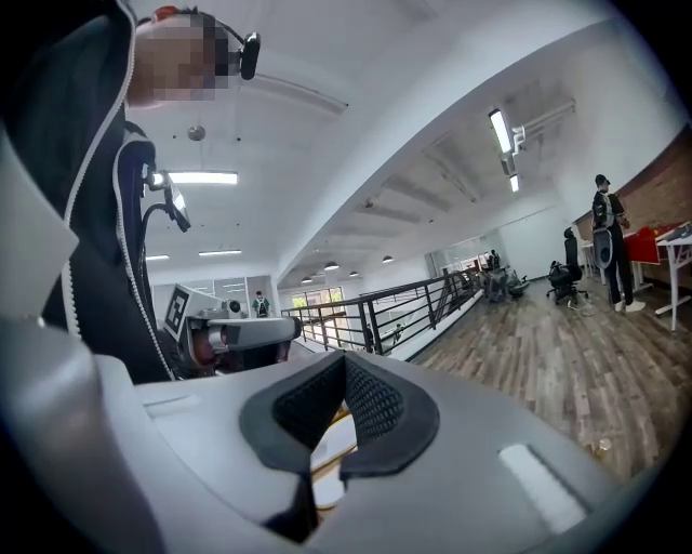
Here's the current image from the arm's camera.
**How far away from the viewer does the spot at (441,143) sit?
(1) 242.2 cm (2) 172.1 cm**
(1) 242.2 cm

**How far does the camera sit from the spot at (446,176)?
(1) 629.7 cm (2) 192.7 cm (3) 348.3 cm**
(3) 348.3 cm

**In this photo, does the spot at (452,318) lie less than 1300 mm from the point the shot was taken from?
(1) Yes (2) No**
(2) No

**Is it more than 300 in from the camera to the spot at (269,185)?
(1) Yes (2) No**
(2) No

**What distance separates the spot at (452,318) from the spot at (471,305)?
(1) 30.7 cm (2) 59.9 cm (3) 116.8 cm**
(3) 116.8 cm

